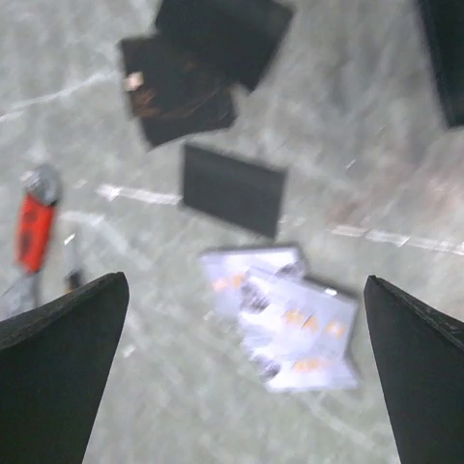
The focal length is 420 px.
For alignment with the gripper, which side of the frame should the silver VIP card seen at [227, 265] be shifted toward? -> right
the move from the silver VIP card seen at [227, 265] to the black card seen at [233, 188] in camera left/right, up/down, forward/back? -> 0.6 cm to the right, 5.6 cm up, 2.1 cm back
